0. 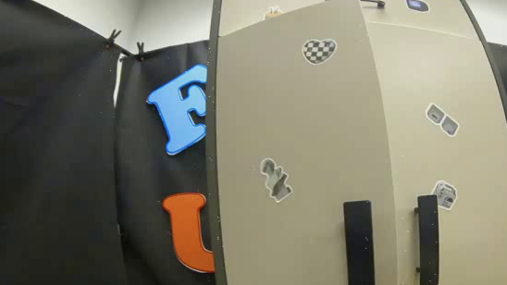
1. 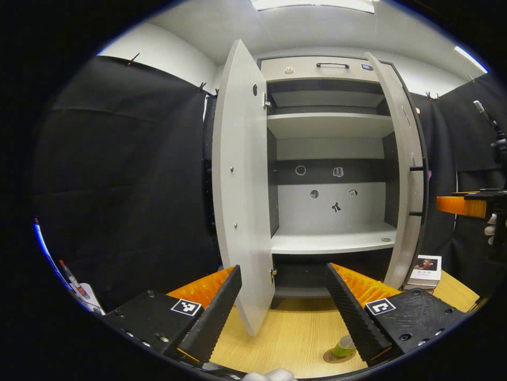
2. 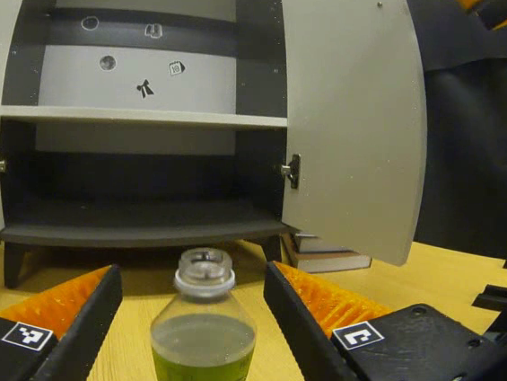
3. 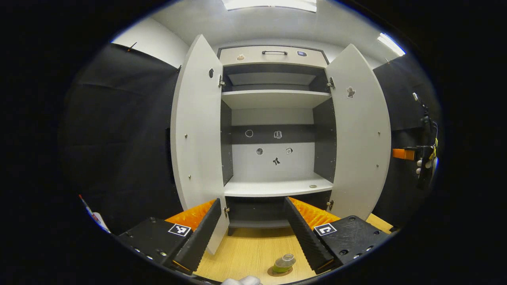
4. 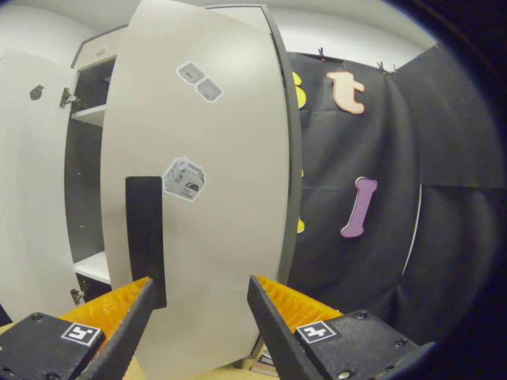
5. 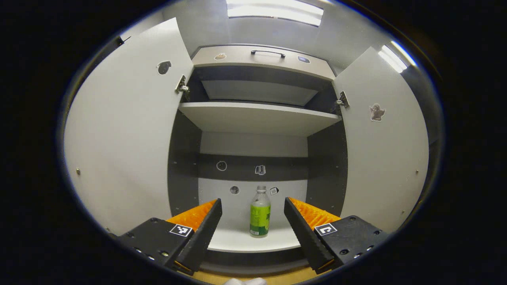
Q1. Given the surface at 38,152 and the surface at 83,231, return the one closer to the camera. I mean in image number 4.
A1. The nearer one is the surface at 38,152.

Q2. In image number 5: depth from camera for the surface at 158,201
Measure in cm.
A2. Maybe 17.0 centimetres.

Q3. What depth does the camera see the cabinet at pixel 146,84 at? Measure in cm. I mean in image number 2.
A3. It's 55.9 centimetres away.

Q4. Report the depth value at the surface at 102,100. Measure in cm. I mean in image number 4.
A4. I'd say 43.1 centimetres.

